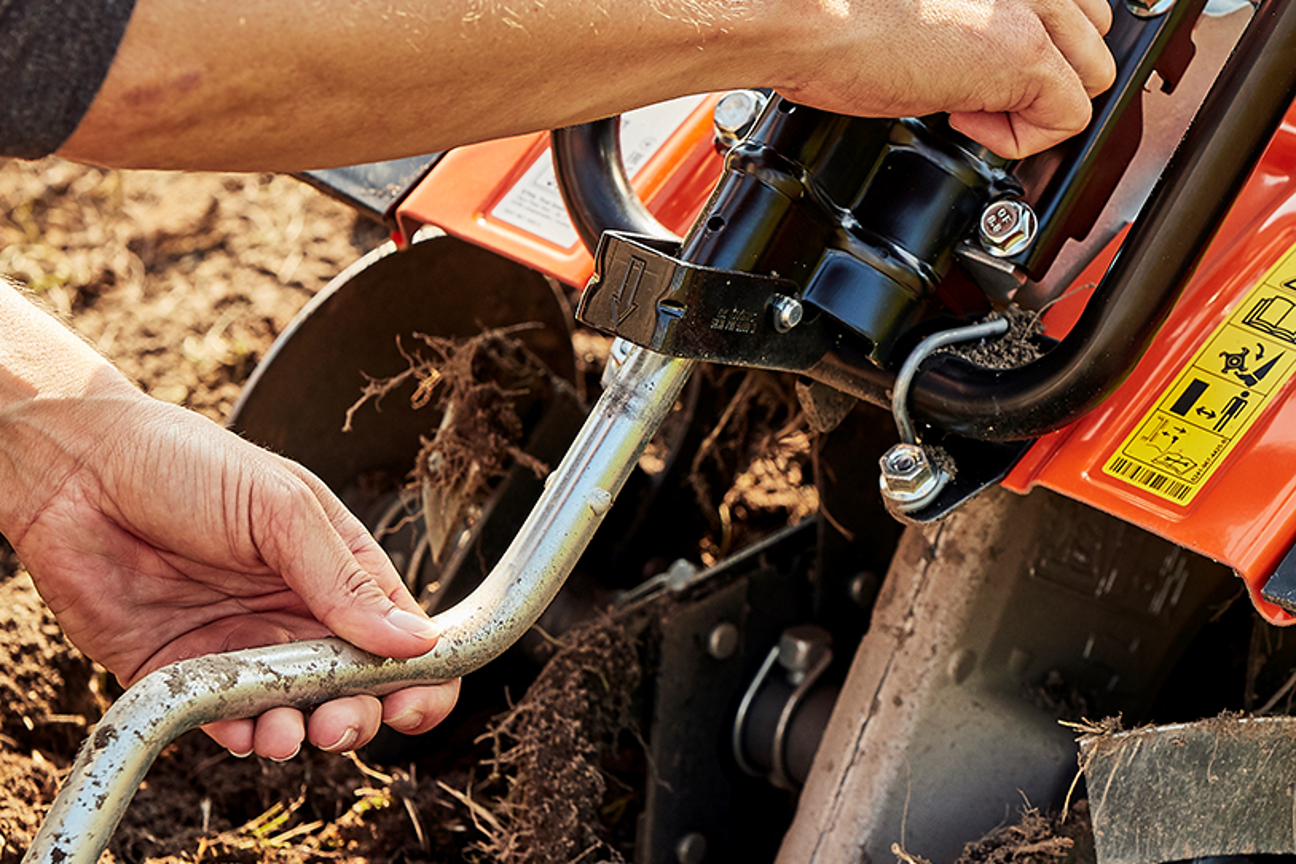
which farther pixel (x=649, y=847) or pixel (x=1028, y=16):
pixel (x=649, y=847)
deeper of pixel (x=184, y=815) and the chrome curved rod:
pixel (x=184, y=815)
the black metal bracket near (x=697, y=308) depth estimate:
82 centimetres
